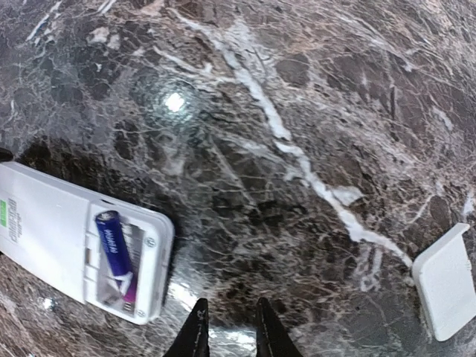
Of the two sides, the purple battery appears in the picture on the left.
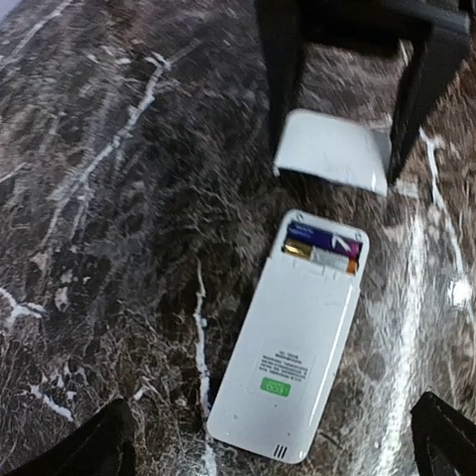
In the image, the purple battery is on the right.
